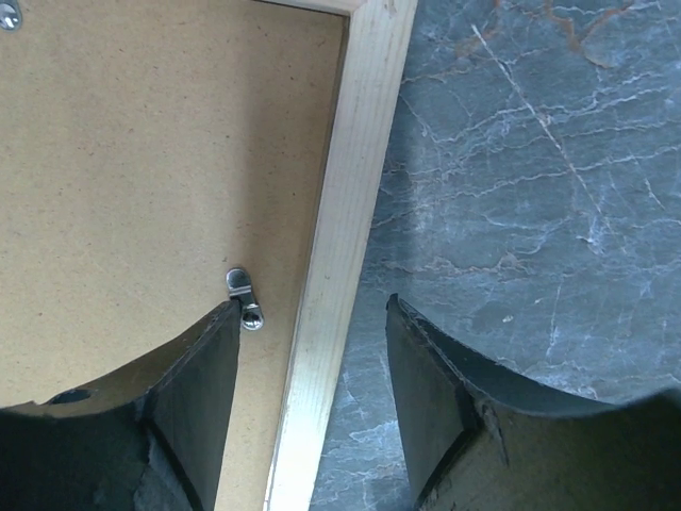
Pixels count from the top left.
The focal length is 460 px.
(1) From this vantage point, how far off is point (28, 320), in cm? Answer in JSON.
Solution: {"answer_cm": 15.2}
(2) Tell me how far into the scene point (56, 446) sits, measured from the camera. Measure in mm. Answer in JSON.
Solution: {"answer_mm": 46}
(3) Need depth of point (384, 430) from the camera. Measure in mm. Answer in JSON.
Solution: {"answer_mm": 186}
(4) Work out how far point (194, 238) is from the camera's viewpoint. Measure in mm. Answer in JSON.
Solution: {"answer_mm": 144}
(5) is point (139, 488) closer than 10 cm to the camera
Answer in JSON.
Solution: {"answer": true}
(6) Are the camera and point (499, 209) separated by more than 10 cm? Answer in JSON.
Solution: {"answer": true}
